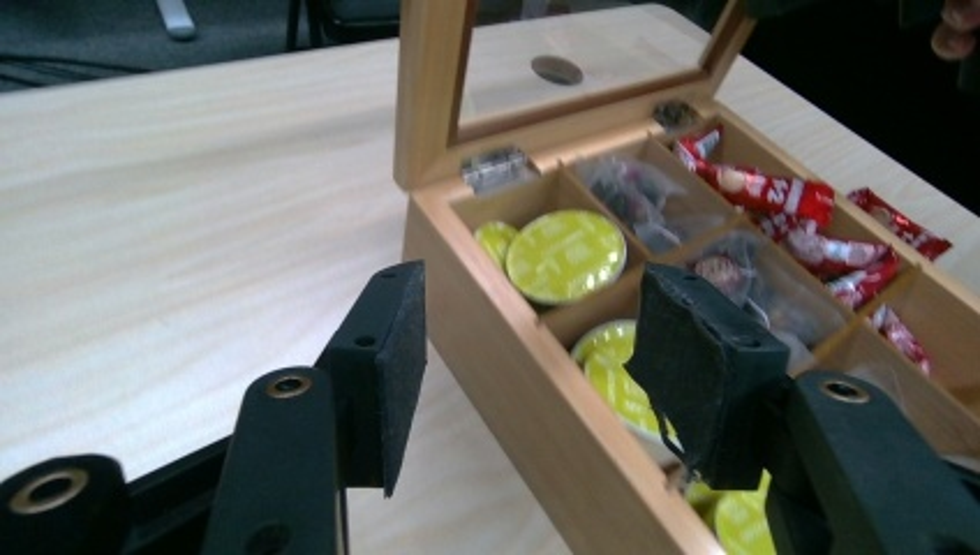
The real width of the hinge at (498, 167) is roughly two centimetres.
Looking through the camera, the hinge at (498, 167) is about twenty-four centimetres away.
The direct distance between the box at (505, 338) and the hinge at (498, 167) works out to nine centimetres.
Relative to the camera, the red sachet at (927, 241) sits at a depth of thirty-seven centimetres.
